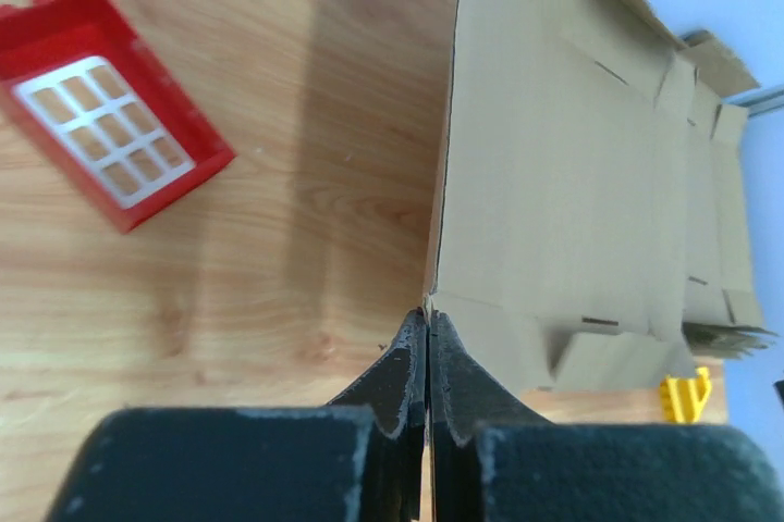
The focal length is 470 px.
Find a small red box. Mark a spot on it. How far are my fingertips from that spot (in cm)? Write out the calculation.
Where the fingertips would meet: at (428, 320), depth ≈ 14.9 cm
Small red box: at (60, 62), depth ≈ 23.1 cm
Forward = object depth - fingertip depth = 23.1 - 14.9 = 8.2 cm
Right of the fingertips ≈ -18.4 cm
Down from the fingertips ≈ -11.9 cm
Distance = √(forward² + right² + down²) = √(8.2² + (-18.4)² + (-11.9)²) = 23.4 cm
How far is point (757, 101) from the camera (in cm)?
78.8
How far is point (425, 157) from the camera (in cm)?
38.3
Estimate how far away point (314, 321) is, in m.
0.302
